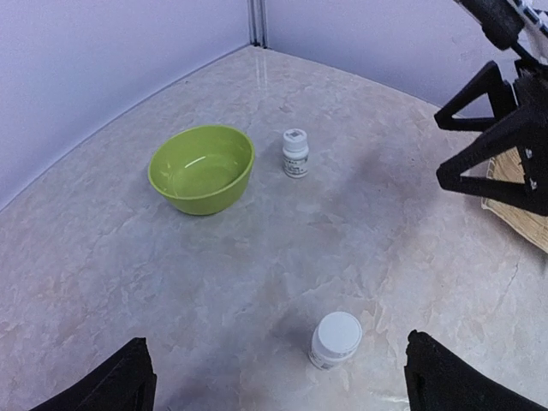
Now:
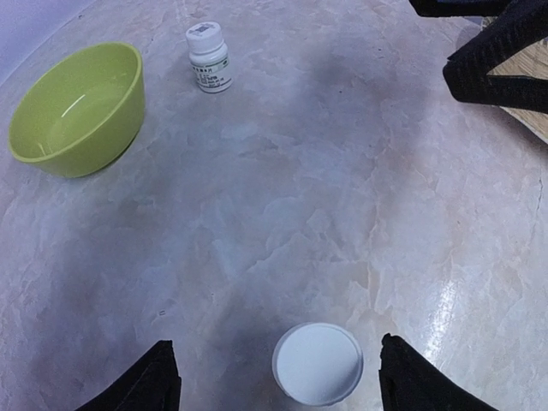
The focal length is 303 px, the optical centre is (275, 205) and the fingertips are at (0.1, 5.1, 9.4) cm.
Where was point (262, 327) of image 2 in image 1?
[305, 328]
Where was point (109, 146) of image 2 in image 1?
[226, 201]
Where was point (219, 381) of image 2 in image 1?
[272, 355]
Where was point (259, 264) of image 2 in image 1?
[310, 291]
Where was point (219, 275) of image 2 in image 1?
[284, 293]
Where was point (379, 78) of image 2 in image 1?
[407, 182]
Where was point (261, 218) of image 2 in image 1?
[315, 265]
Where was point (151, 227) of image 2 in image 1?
[243, 257]
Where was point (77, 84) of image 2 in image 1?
[200, 148]
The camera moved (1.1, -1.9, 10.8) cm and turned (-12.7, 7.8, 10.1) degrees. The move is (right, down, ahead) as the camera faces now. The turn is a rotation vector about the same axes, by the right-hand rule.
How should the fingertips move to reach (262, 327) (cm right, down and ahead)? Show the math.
Match in image 1: (305, 328)
Lens distortion: small
With the camera's turn undone = (305, 328) rotated by (12.7, -7.8, -10.1) degrees = (277, 252)
Disparity in y = 252 - 327 = -75 px
Pixels from centre = 252 - 205 = 47 px
Depth = (focal length * move down - pixels from centre * move ahead) / disparity = (303 * (-1.9) - 47 * 10.8) / (-75) = (-575.7 - 507.6) / (-75) = -1083.3 / (-75) = 14.4 cm
Right of the camera ≈ -0.6 cm
Down from the camera ≈ 6.1 cm
Offset = (right, down, depth) - fingertips = (-0.6, 6.1, 14.4) - (0.1, 5.1, 9.4) = (-0.7, 1.0, 5.0) cm
Is that point where the fingertips would close? no
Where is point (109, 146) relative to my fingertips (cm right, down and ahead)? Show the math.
Match in image 1: (226, 201)
Lens distortion: too large to triangulate
Depth by eye ≈ 16.6 cm
Right of the camera ≈ -10.3 cm
Down from the camera ≈ -3.7 cm
Offset = (right, down, depth) - fingertips = (-10.3, -3.7, 16.6) - (0.1, 5.1, 9.4) = (-10.4, -8.8, 7.2) cm
Is that point where the fingertips would close? no
